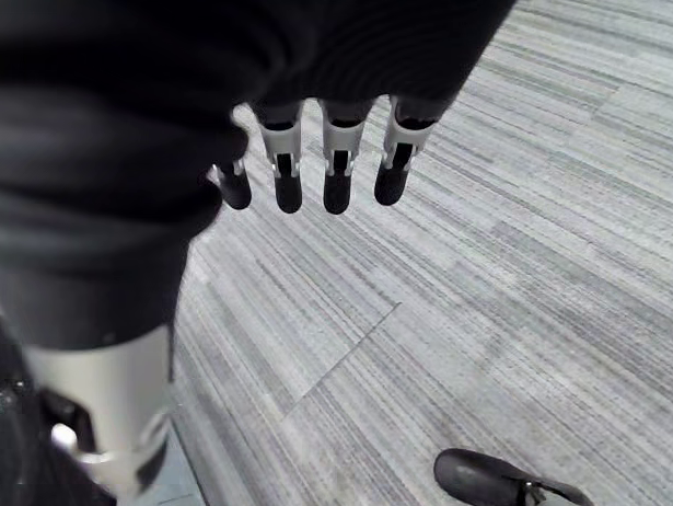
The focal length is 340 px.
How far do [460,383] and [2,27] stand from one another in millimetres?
549

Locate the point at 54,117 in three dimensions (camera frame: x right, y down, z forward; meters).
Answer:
(-0.038, -0.018, 0.047)

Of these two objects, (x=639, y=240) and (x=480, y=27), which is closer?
(x=480, y=27)

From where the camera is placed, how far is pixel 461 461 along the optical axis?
0.437 m

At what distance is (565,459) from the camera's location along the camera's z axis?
0.422 metres

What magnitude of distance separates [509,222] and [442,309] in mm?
192

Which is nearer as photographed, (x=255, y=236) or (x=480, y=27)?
(x=480, y=27)

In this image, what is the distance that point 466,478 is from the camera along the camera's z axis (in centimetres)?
42.3

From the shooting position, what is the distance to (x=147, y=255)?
0.061 m

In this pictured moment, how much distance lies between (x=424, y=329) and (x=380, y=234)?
0.646 ft

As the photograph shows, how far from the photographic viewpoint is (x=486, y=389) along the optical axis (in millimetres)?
482

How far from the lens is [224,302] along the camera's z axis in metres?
0.672

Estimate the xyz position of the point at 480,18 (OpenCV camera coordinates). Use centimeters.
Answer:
(2.7, -4.4, 6.9)

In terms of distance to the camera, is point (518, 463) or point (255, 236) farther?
point (255, 236)

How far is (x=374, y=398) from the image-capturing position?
1.688 feet

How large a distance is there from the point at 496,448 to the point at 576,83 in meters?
0.679

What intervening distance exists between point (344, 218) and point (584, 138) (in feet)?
1.467

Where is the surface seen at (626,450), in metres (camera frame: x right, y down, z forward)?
(0.356, 0.243, 0.410)

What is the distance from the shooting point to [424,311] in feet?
1.830

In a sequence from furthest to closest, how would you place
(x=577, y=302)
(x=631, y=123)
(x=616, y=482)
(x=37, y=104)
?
(x=631, y=123), (x=577, y=302), (x=616, y=482), (x=37, y=104)

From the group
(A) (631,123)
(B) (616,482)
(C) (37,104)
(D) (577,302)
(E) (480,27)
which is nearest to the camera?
(C) (37,104)

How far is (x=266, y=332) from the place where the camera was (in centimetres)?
61.4

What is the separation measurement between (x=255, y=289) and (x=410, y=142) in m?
0.573
